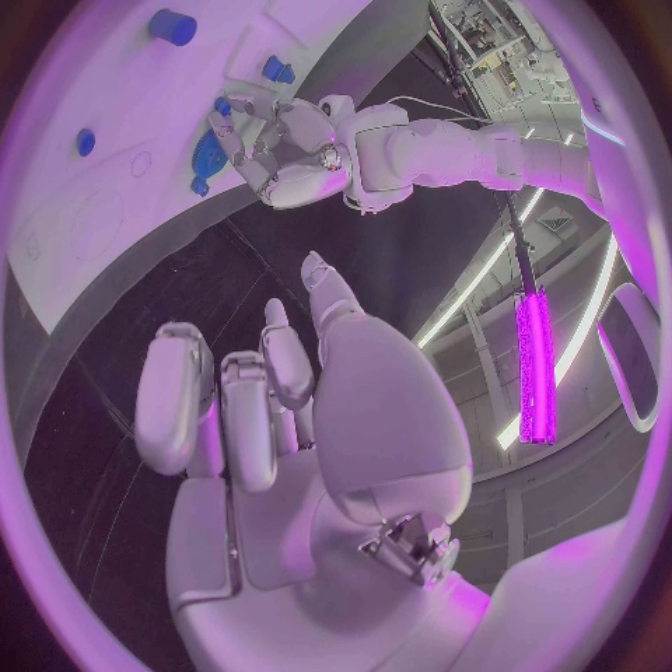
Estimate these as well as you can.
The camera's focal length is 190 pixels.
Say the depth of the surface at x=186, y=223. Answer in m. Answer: about 0.234 metres
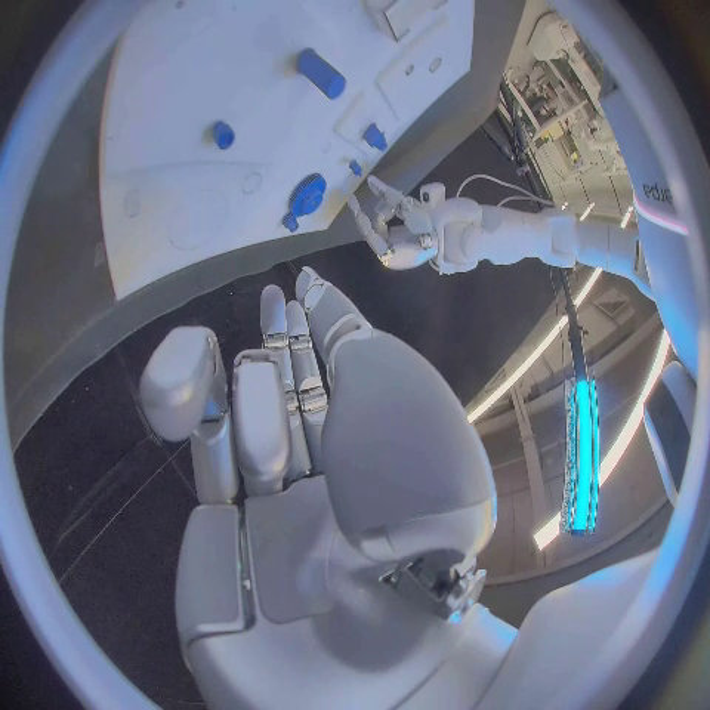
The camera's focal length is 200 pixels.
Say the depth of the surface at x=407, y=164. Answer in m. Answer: about 0.408 metres
